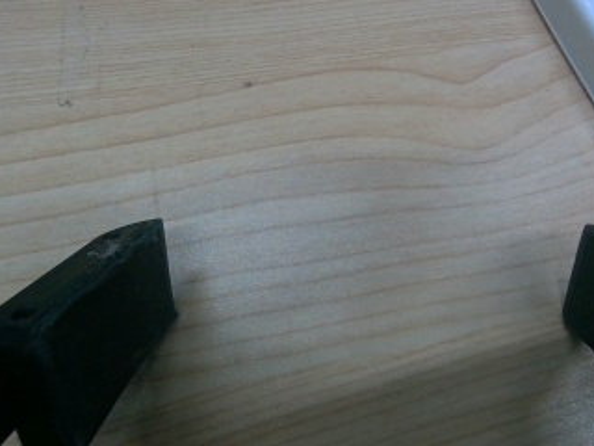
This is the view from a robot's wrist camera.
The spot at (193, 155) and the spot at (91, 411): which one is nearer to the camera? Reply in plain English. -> Between the spot at (193, 155) and the spot at (91, 411), the one that comes first in depth is the spot at (91, 411).
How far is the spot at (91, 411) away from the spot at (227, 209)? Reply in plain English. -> Measured point to point, the spot at (91, 411) and the spot at (227, 209) are 5.6 cm apart.
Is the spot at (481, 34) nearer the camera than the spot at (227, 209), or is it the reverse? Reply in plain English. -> The spot at (481, 34) and the spot at (227, 209) differ in depth, and the closer of them is the spot at (227, 209).
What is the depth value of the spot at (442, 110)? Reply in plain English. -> The spot at (442, 110) appears at a camera distance of 11.8 cm.
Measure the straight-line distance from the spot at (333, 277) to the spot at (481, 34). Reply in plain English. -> The 3D distance between the spot at (333, 277) and the spot at (481, 34) comes to 9.8 cm.
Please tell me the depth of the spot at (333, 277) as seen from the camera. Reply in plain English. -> The depth at the spot at (333, 277) is 9.9 cm.
